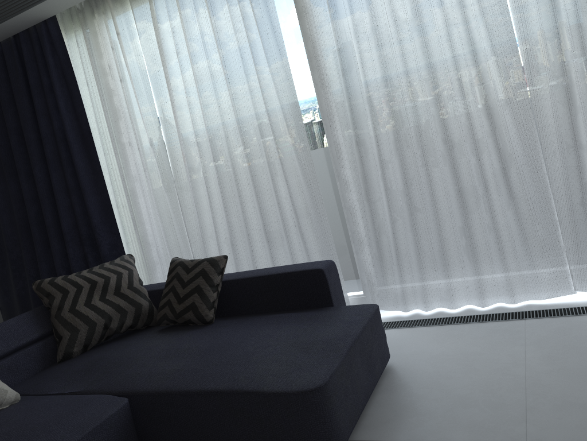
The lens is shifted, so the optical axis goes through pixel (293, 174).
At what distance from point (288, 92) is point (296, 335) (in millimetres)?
1607

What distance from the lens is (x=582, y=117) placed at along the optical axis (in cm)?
258

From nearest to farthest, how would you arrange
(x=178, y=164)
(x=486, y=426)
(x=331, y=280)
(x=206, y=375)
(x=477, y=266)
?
(x=486, y=426)
(x=206, y=375)
(x=331, y=280)
(x=477, y=266)
(x=178, y=164)

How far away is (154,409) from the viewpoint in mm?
2051

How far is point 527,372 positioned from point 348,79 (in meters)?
1.76

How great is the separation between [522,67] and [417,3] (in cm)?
69

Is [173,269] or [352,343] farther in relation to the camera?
[173,269]

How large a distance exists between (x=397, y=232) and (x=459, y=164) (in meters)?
0.54

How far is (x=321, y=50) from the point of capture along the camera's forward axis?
3062mm

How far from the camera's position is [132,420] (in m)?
2.05

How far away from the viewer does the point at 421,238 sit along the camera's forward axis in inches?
116

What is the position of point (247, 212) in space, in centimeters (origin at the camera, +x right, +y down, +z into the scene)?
(-31, 26, 349)

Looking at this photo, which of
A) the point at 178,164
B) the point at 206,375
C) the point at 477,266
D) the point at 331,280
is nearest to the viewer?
the point at 206,375

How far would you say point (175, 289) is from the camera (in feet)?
9.30

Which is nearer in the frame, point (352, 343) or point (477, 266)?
point (352, 343)

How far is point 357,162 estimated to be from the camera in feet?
10.2

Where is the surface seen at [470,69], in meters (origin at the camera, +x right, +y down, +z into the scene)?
(0.97, -0.57, 2.76)

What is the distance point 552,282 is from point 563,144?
74cm

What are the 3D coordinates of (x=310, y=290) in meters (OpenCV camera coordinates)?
(0.09, 0.60, 2.64)

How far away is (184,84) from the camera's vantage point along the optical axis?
3550mm

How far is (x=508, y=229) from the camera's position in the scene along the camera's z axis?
2.80 metres

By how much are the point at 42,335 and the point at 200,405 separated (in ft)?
4.21

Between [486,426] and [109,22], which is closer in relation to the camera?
[486,426]
